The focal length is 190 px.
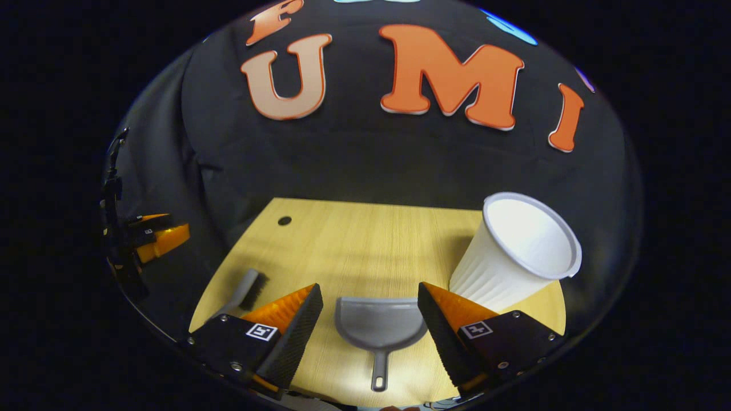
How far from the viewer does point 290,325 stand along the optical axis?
0.08 meters

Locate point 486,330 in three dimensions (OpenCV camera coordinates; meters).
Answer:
(0.058, 0.057, 0.059)

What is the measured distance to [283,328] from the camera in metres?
0.08

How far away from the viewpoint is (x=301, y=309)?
0.10 meters

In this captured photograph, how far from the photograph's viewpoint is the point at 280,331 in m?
0.08

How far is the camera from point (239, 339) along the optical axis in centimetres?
5.5

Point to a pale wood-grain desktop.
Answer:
(365, 245)

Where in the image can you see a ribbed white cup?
(514, 257)

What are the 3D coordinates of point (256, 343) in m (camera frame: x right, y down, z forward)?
(-0.046, 0.060, 0.055)

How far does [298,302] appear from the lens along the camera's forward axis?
0.11 meters

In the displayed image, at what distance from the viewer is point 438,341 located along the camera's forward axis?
0.08 meters

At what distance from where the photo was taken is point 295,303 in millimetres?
109
